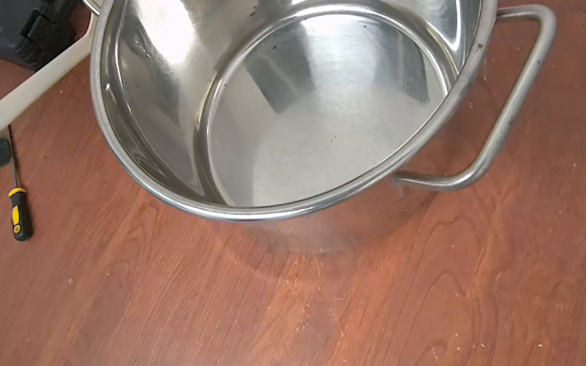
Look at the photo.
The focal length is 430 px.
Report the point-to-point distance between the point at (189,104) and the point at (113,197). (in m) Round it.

0.13 meters

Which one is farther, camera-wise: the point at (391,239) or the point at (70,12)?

The point at (70,12)

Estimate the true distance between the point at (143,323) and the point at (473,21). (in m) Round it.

0.36 meters

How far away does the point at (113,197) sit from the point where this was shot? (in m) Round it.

0.45 meters

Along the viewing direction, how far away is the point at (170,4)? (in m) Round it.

0.37 meters

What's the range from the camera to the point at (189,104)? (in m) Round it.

0.42 meters

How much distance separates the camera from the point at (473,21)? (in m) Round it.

0.26 meters

